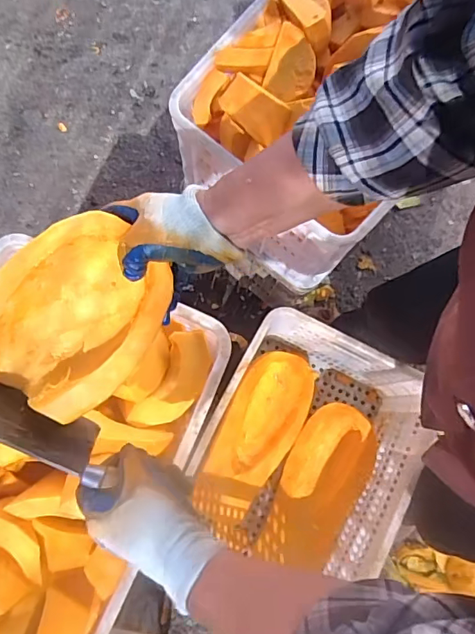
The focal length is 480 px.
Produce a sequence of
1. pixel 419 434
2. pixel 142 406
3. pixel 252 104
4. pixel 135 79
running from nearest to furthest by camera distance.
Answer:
1. pixel 142 406
2. pixel 252 104
3. pixel 419 434
4. pixel 135 79

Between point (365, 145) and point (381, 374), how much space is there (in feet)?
2.571

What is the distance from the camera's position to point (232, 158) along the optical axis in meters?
0.717

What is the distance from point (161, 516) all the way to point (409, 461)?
0.668 m

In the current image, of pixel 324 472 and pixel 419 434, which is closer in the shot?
pixel 419 434

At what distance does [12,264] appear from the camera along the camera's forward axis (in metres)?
0.404

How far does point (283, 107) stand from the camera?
715 mm

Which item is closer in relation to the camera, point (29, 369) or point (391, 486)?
point (29, 369)

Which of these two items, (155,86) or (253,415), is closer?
(253,415)

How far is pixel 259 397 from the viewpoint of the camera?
115.5cm

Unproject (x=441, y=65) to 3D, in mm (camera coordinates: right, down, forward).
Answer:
(124, -156, 311)

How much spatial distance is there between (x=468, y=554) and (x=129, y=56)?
1.419 metres

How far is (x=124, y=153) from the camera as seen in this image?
4.271ft

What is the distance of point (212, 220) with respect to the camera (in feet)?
1.253

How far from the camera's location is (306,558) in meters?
1.056

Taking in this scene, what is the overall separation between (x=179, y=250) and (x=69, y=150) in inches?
42.13

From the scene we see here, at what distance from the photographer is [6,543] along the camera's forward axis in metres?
0.556

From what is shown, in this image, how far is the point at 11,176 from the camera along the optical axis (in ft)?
4.106

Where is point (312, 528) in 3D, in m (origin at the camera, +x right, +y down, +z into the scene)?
(0.157, 0.460, 1.078)

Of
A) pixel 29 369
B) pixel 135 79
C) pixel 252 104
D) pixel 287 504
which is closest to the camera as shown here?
pixel 29 369

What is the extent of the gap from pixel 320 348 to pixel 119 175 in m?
0.718

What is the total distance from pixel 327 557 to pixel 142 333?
852 millimetres

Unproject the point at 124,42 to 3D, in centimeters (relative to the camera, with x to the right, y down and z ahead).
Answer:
(-33.9, -80.9, 137.6)
